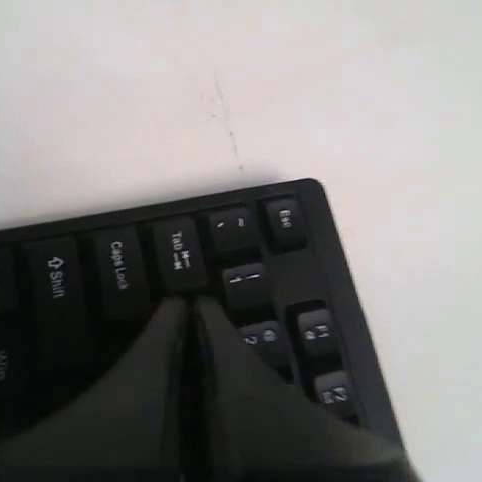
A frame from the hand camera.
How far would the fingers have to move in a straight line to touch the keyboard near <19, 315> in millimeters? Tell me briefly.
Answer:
Distance from the fingertips to the keyboard near <19, 315>: 55 mm.
